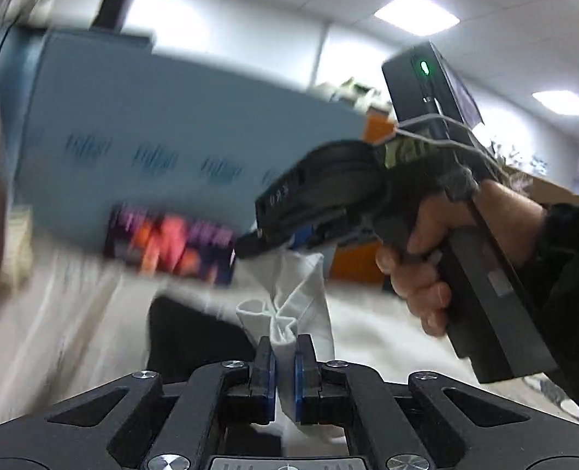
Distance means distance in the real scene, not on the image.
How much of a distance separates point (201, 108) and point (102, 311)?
0.918ft

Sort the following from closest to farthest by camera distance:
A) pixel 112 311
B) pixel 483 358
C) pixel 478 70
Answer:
pixel 483 358
pixel 112 311
pixel 478 70

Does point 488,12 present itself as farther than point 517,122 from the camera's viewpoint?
No

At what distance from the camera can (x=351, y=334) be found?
39.9cm

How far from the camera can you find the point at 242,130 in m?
0.518

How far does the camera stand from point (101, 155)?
441mm

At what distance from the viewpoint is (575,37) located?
253.3 cm

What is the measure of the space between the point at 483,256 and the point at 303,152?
413 millimetres

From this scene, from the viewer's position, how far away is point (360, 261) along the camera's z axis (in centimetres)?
69.0

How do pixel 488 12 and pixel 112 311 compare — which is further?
pixel 488 12

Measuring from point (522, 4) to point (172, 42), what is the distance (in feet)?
10.216

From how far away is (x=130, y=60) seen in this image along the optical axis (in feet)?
1.405

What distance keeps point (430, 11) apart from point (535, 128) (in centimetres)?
249.4

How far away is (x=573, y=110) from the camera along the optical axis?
393.4 cm

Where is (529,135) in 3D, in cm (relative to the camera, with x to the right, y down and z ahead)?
(308.7, -130.7, 452.3)

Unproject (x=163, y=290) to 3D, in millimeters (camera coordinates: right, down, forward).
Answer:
(-134, 58, 418)

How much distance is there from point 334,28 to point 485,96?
2.020 meters

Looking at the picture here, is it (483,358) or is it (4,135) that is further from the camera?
(4,135)

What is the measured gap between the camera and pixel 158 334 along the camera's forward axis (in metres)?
0.269

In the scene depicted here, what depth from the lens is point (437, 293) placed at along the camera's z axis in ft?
0.642

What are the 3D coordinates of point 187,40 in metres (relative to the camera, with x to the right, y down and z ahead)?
(-0.979, -1.866, 3.513)

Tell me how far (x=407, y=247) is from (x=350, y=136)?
418mm

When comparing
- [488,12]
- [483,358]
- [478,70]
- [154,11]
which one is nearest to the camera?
[483,358]
